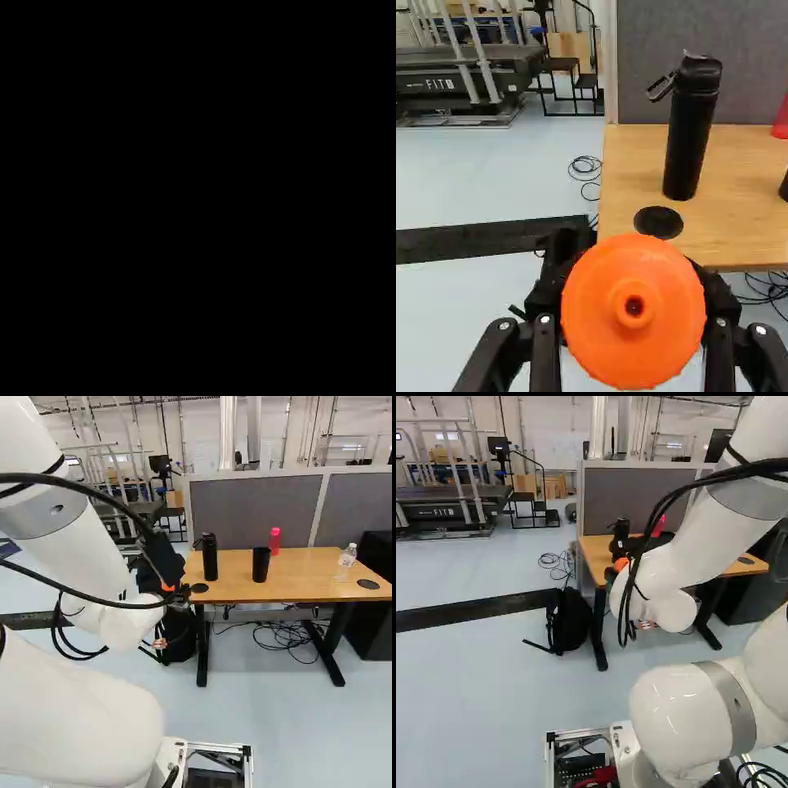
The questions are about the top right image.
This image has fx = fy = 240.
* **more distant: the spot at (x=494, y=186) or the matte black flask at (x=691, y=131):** The spot at (x=494, y=186).
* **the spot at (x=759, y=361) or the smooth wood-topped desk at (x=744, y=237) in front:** The spot at (x=759, y=361).
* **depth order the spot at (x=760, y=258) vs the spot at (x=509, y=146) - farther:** The spot at (x=509, y=146).
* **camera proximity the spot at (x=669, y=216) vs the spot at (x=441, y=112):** The spot at (x=669, y=216).
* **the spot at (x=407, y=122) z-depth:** 288 cm.
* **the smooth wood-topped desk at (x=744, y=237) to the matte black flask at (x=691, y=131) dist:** 21 cm.
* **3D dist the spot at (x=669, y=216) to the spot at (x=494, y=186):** 162 cm.
